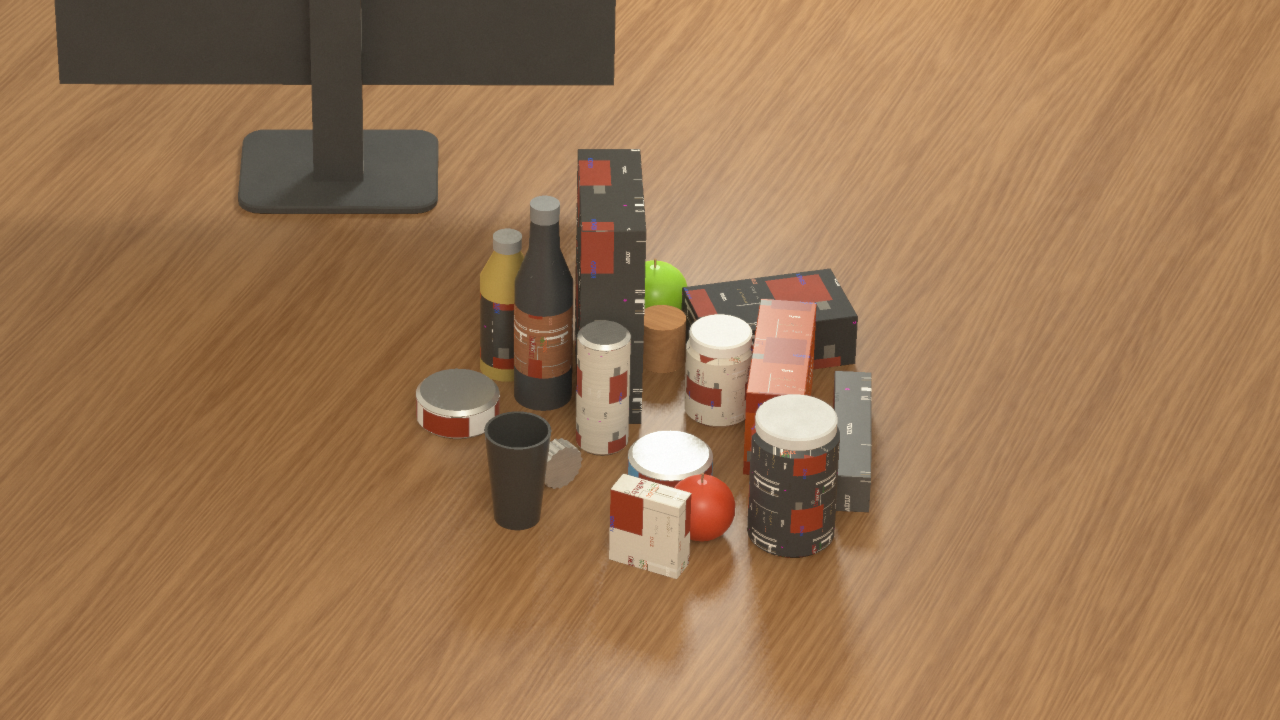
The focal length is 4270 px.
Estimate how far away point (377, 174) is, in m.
4.748
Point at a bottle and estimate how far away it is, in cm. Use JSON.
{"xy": [499, 305], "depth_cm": 437.7}
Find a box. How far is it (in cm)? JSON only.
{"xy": [853, 439], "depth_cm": 427.6}
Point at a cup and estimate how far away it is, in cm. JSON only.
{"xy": [517, 467], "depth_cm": 415.7}
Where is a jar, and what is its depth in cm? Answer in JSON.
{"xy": [793, 476], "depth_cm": 411.9}
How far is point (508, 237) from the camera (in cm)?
436.1
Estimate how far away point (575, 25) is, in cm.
466.5
